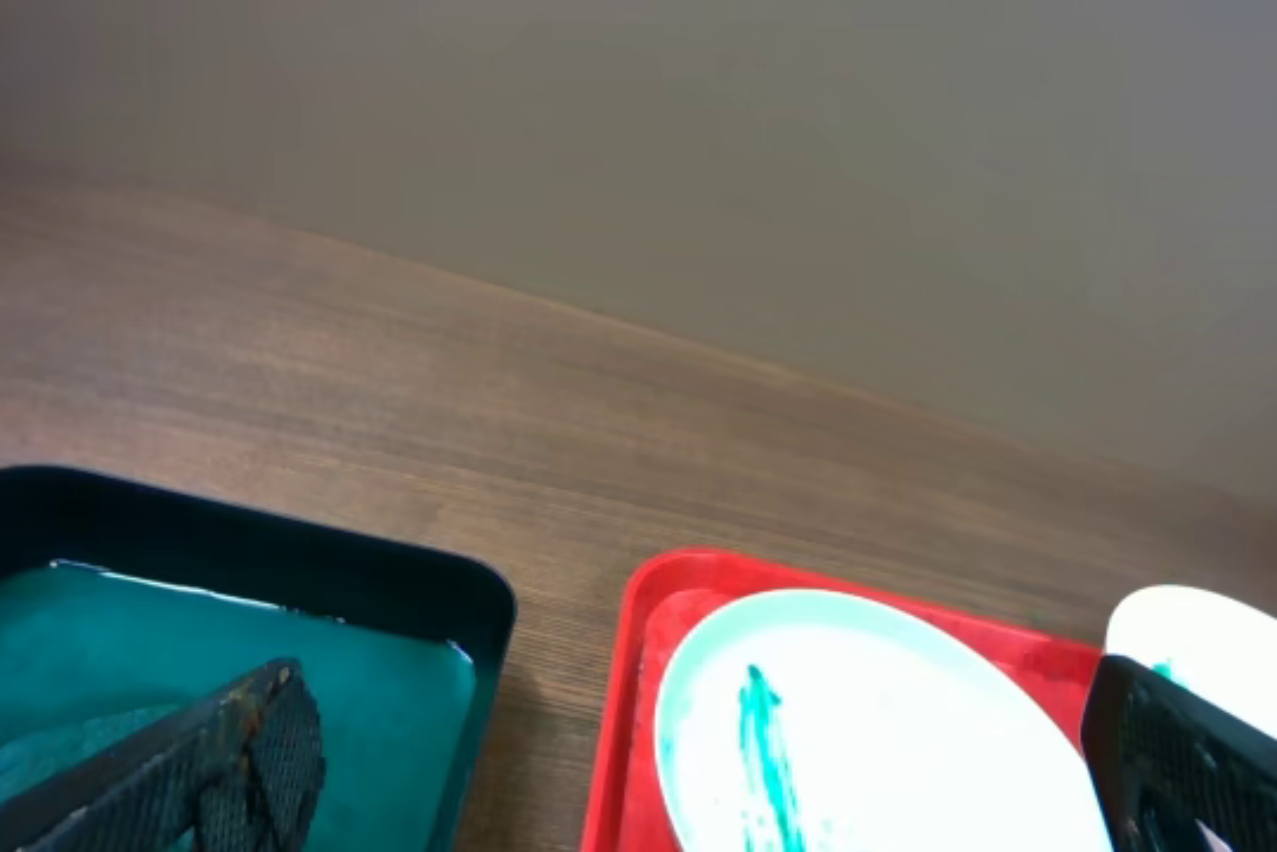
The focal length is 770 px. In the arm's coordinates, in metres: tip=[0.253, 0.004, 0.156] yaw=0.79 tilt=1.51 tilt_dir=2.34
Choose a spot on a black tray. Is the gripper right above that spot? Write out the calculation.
Black tray: at (31, 517)
Where the gripper would land: below the image
Offset right in the image ≈ -0.199 m
Offset up in the image ≈ 0.147 m
Image right, in the arm's axes = (cos(yaw), sin(yaw)) = (cos(0.79), sin(0.79)) = (0.704, 0.710)
Image up, in the arm's axes = (-sin(yaw), cos(yaw)) = (-0.710, 0.704)
Move = offset right · image right + offset up · image up = -0.199 · (0.704, 0.710) + 0.147 · (-0.710, 0.704) = (-0.244, -0.038) m
Goal = tip + move = (0.253, 0.004) + (-0.244, -0.038) = (0.009, -0.034) m
Distance to move = √((-0.244)² + (-0.038)²) = 0.247 m
Lined up (within 0.02 m)? 0.247 ≥ 0.02, so no
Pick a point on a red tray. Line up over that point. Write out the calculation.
Red tray: at (689, 581)
Where the gripper would land: below the image
Offset right in the image ≈ 0.043 m
Offset up in the image ≈ 0.214 m
Image right, in the arm's axes = (cos(yaw), sin(yaw)) = (cos(0.79), sin(0.79)) = (0.704, 0.710)
Image up, in the arm's axes = (-sin(yaw), cos(yaw)) = (-0.710, 0.704)
Move = offset right · image right + offset up · image up = 0.043 · (0.704, 0.710) + 0.214 · (-0.710, 0.704) = (-0.122, 0.181) m
Goal = tip + move = (0.253, 0.004) + (-0.122, 0.181) = (0.131, 0.185) m
Distance to move = √((-0.122)² + 0.181²) = 0.218 m
Lined up before the move (within 0.02 m)? 0.218 ≥ 0.02, so no
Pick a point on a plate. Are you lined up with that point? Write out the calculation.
Plate: at (852, 737)
Where the gripper would land: below the image
Offset right in the image ≈ 0.116 m
Offset up in the image ≈ 0.144 m
Image right, in the arm's axes = (cos(yaw), sin(yaw)) = (cos(0.79), sin(0.79)) = (0.704, 0.710)
Image up, in the arm's axes = (-sin(yaw), cos(yaw)) = (-0.710, 0.704)
Move = offset right · image right + offset up · image up = 0.116 · (0.704, 0.710) + 0.144 · (-0.710, 0.704) = (-0.021, 0.184) m
Goal = tip + move = (0.253, 0.004) + (-0.021, 0.184) = (0.232, 0.188) m
Distance to move = √((-0.021)² + 0.184²) = 0.185 m
Lined up (within 0.02 m)? 0.185 ≥ 0.02, so no
